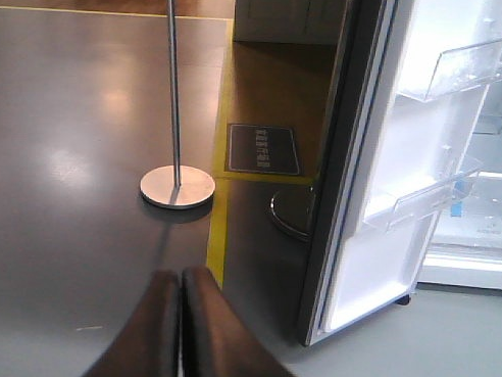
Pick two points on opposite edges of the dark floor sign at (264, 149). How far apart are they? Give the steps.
Actual size ≈ 27.9 cm
Endpoints: (229, 147), (296, 151)
Size in the image = √((296 − 229)² + (151 − 147)²) = 67 px
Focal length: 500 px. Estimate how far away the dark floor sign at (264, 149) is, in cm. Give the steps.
Distance from the camera = focal length × actual size ÷ size in the image = 500 × 27.9 ÷ 67 = 208.2 cm
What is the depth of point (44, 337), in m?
1.251
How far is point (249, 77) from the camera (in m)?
2.873
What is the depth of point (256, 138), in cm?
219.9
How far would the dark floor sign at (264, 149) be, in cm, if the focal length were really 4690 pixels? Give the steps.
Distance from the camera = focal length × actual size ÷ size in the image = 4690 × 27.9 ÷ 67 = 1953.0 cm
